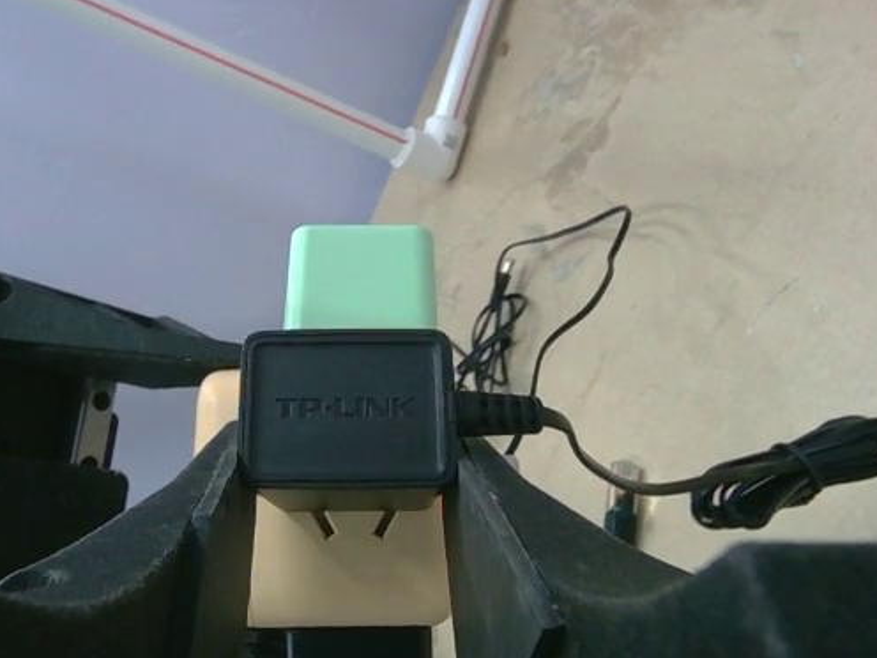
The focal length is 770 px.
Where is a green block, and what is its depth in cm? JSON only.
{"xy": [359, 266], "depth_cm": 21.1}
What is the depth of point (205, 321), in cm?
74.6
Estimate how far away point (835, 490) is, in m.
0.269
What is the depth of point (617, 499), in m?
0.346
